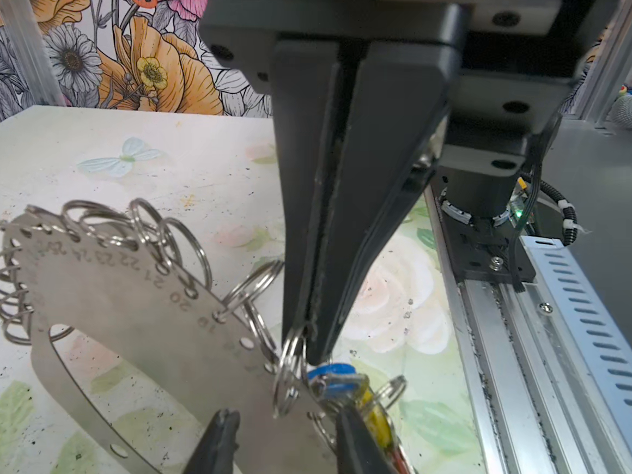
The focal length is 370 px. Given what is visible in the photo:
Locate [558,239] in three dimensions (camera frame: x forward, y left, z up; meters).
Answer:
(0.406, -0.250, -0.001)

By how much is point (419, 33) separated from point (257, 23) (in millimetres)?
41

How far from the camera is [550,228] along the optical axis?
0.423m

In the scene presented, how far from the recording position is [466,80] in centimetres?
10.3

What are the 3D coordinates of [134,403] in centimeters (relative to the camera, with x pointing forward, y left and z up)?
(25.2, 12.8, -10.9)

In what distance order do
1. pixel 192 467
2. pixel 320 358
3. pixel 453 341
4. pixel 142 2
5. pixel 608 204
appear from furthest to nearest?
pixel 142 2
pixel 608 204
pixel 453 341
pixel 320 358
pixel 192 467

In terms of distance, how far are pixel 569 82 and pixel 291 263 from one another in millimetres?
80

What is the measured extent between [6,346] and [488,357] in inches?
14.98

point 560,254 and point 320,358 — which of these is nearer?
point 320,358

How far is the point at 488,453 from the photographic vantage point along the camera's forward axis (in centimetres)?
24.7

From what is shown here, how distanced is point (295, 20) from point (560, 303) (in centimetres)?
34.7

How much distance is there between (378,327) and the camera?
0.313 metres

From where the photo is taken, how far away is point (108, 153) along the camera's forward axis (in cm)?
51.8

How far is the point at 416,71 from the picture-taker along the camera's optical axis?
0.268 ft

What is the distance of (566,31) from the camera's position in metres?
0.089

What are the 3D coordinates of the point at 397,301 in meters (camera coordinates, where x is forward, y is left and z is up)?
(0.335, -0.070, -0.052)

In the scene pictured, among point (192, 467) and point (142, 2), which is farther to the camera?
point (142, 2)

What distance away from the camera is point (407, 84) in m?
0.083

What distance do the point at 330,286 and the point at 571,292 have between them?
0.340 m

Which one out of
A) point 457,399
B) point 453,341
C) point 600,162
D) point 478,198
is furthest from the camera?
point 600,162

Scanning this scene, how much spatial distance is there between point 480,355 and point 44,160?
589mm

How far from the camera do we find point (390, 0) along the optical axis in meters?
0.086
